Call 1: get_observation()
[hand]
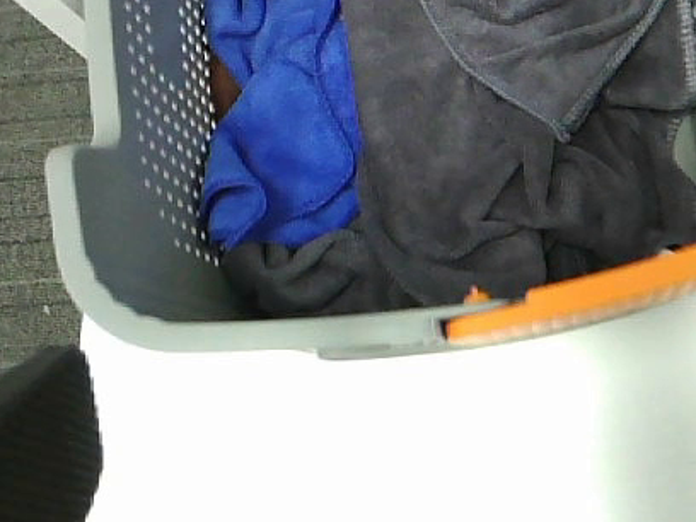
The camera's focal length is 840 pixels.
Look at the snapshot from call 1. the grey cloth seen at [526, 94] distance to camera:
394 millimetres
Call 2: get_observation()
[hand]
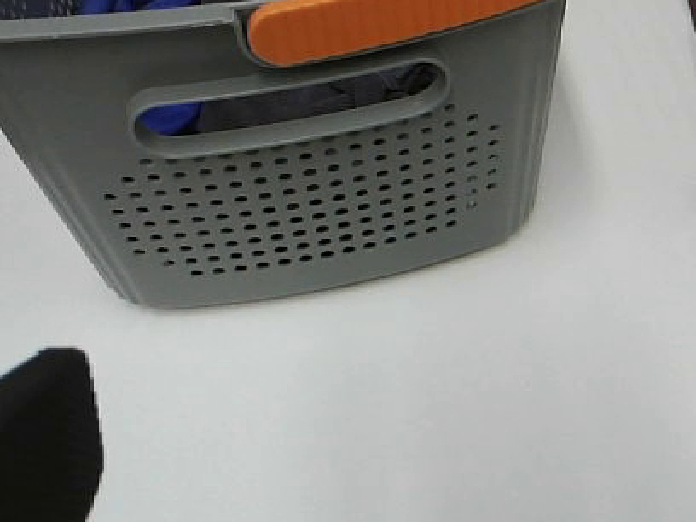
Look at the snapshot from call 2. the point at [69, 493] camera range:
118 millimetres
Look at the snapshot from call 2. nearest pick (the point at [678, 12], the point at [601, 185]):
the point at [601, 185]
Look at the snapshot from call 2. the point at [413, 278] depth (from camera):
434 millimetres
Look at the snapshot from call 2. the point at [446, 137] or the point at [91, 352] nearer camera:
the point at [446, 137]
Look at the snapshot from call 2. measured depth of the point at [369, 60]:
299 millimetres
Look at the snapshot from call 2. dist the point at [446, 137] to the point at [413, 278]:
103 millimetres
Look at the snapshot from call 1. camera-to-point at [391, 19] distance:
413 millimetres
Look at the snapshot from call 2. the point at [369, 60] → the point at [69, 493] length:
213 millimetres
